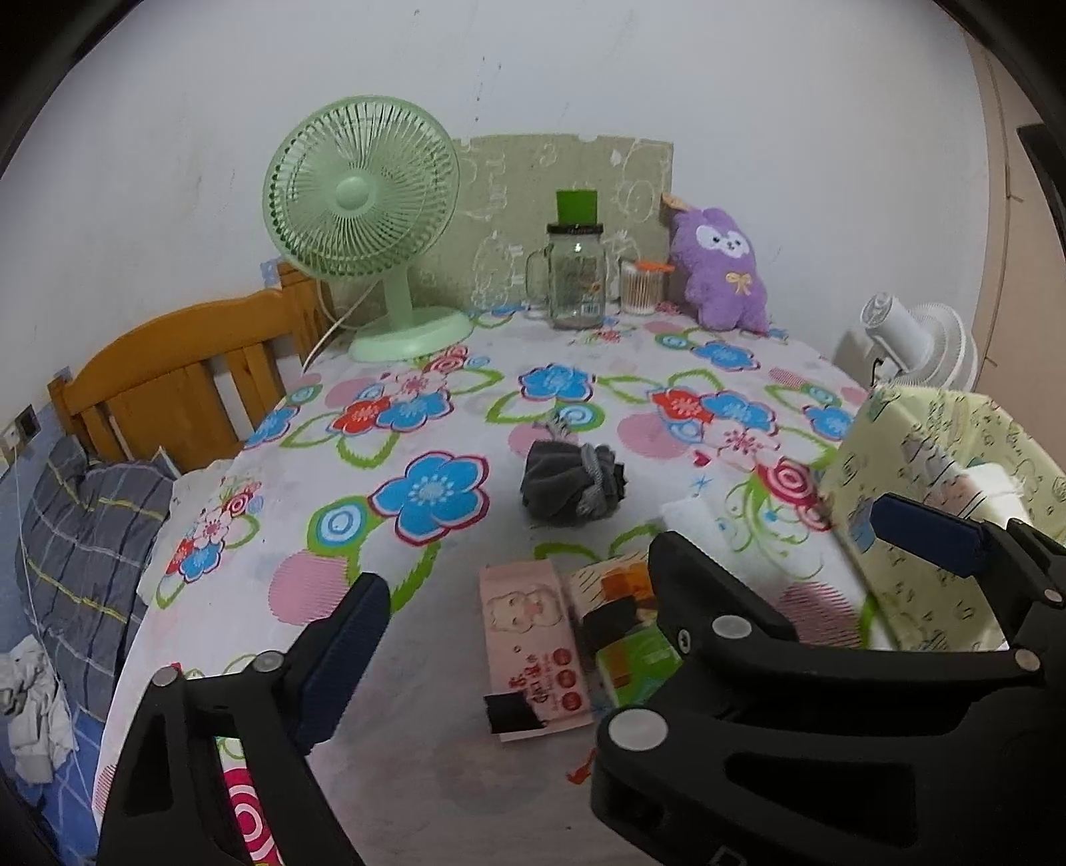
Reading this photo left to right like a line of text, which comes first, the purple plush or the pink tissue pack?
the pink tissue pack
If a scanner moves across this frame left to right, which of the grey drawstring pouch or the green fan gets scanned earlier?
the green fan
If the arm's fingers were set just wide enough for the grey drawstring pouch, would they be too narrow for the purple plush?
yes
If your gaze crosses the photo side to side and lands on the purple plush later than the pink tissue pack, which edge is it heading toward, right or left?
right
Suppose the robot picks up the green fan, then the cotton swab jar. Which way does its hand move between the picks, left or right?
right
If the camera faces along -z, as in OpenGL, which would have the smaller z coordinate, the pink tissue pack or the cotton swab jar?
the cotton swab jar
